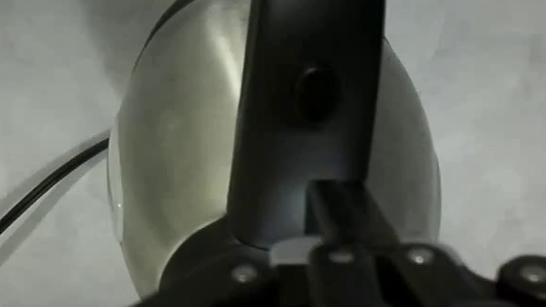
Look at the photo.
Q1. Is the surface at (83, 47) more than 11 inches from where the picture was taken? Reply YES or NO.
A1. YES.

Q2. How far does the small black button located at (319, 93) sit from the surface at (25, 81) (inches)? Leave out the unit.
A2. 11.3

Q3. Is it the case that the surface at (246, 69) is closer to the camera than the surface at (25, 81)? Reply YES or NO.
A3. YES.

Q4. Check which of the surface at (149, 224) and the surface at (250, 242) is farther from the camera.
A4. surface at (149, 224)

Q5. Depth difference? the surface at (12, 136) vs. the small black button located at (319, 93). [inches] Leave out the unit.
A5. 9.6

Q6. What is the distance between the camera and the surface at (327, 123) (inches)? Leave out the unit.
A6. 8.1

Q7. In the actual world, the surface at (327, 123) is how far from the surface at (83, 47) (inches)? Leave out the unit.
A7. 10.4

